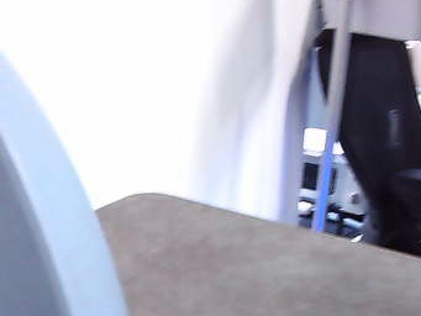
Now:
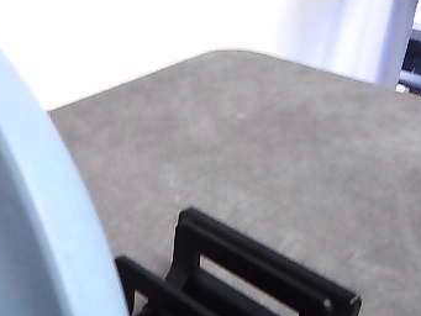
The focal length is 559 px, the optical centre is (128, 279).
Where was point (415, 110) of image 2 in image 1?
[290, 238]
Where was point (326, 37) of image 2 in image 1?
[228, 174]
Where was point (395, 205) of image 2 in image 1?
out of view
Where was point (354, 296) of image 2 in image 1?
out of view
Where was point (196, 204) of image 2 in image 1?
out of view
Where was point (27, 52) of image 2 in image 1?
out of view
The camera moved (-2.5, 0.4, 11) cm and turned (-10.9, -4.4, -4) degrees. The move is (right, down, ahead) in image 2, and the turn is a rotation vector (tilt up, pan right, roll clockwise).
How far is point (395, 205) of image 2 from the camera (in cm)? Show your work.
Match in image 1: out of view, so can't triangulate
Depth ≈ 47.5 cm
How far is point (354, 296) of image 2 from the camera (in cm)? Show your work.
Match in image 1: out of view, so can't triangulate
Depth ≈ 27.4 cm
